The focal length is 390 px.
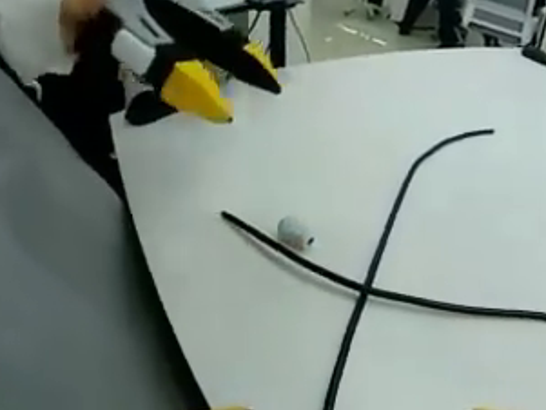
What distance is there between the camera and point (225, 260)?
1.065 ft

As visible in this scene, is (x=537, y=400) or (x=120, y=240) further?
(x=120, y=240)

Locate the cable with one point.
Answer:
(367, 291)

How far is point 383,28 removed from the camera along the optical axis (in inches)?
146.42

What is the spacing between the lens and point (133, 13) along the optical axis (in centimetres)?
23.1

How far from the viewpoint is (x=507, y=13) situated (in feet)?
6.718

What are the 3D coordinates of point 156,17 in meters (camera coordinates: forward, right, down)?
(0.264, -0.097, -0.145)

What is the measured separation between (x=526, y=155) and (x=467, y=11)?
97.84 inches

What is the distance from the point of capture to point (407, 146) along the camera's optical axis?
17.93 inches

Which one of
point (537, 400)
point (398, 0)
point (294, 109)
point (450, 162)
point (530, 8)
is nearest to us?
point (537, 400)

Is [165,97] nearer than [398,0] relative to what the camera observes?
Yes

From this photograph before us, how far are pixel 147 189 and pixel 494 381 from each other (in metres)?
0.381

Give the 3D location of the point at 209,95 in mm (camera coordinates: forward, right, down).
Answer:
(242, -44, -71)

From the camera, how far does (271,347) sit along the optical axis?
0.257m

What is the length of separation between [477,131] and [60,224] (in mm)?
517

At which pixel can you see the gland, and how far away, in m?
(294, 234), 0.324 m

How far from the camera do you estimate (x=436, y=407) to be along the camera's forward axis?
208 mm

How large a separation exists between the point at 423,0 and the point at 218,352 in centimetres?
381.8

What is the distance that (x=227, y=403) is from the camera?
0.744 feet
